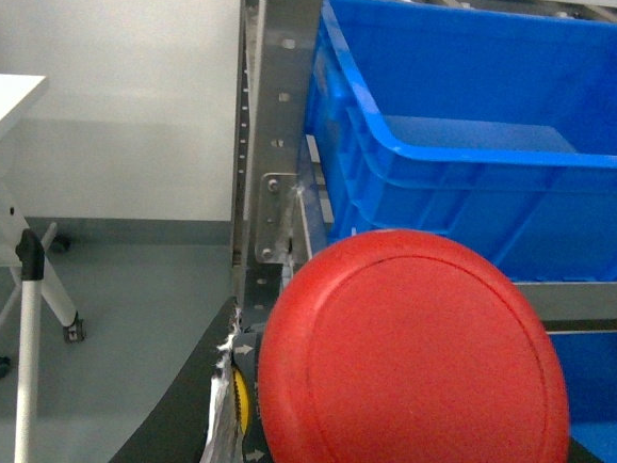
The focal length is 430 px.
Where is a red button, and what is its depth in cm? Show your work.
Location: (405, 353)
Edges: (262, 346), (551, 346)
Span in pixels = 551 - 262 = 289 px
Real span ≈ 4.4 cm
Distance = focal length · real span / span in pixels = 430 · 4.4 / 289 = 6.5 cm
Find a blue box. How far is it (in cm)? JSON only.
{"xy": [461, 124], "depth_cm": 63.9}
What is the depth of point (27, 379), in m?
0.85
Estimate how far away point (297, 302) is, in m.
0.07
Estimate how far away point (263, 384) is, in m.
0.07
